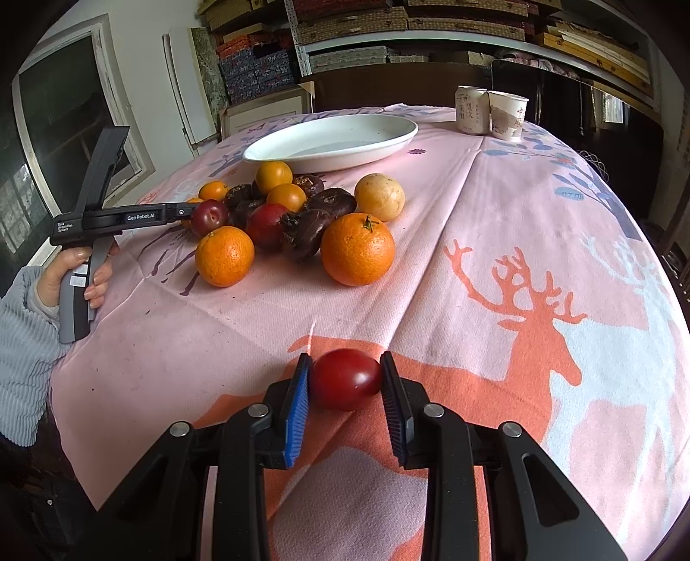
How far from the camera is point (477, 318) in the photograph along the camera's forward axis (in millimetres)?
136

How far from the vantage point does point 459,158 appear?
0.954ft

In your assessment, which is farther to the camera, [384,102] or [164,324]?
[384,102]

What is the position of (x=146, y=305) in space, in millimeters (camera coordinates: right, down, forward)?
(-183, 10, 192)

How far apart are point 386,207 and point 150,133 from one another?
1543mm

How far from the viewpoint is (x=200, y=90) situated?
3.517ft

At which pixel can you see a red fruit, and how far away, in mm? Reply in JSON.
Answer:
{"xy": [345, 379], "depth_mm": 101}

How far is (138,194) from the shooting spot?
1.001 m

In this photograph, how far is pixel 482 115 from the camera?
33.9 centimetres

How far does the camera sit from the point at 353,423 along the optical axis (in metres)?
0.108

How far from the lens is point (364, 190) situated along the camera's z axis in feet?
0.658

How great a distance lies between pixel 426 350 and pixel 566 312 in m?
0.098

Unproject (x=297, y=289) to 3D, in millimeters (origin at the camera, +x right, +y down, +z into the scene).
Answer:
(-32, -3, 173)

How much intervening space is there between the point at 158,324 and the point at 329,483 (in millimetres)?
171

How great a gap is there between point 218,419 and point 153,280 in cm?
18.6

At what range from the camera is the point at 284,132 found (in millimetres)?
406

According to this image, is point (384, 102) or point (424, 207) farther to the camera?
point (384, 102)

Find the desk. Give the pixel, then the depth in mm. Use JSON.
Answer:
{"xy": [496, 259], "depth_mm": 163}

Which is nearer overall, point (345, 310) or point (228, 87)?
point (345, 310)
